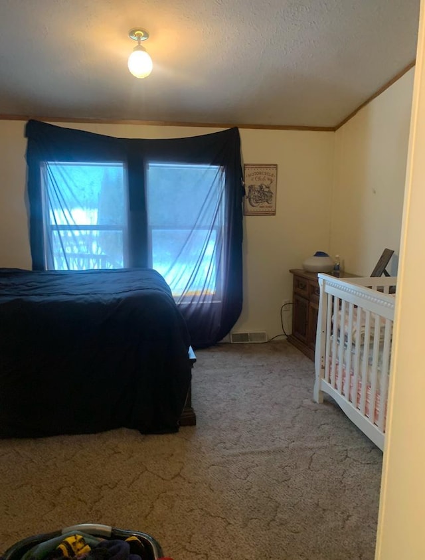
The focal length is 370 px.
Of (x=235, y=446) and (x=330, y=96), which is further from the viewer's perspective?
(x=330, y=96)

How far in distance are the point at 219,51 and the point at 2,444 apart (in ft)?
9.23

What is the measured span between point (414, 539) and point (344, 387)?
1.58 meters

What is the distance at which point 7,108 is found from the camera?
3203 mm

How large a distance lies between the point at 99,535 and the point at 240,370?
215 cm

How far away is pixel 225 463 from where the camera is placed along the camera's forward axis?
74.2 inches

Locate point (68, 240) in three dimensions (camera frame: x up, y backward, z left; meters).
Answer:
(0.37, -3.46, 1.35)

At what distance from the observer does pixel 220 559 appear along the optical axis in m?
1.35

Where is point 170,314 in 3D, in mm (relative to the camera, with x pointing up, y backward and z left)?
(-198, -2115, 242)

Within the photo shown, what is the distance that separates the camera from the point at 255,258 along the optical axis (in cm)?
383

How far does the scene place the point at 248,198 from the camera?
3713 mm

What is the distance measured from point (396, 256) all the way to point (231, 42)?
6.47 ft

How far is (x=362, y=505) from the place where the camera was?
1605 millimetres

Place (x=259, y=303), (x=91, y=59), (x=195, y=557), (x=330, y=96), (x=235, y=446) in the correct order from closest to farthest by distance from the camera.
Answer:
(x=195, y=557) → (x=235, y=446) → (x=91, y=59) → (x=330, y=96) → (x=259, y=303)

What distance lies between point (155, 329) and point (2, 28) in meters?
2.10

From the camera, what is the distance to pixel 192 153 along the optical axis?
350 cm

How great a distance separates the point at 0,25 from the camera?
2.27m

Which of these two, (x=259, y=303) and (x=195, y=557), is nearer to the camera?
(x=195, y=557)

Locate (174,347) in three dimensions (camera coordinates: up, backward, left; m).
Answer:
(-0.39, -2.10, 0.22)

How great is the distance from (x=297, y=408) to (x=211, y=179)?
7.28 feet

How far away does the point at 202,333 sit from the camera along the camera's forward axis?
370 centimetres

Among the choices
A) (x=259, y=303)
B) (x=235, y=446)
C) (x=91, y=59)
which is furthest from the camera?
(x=259, y=303)
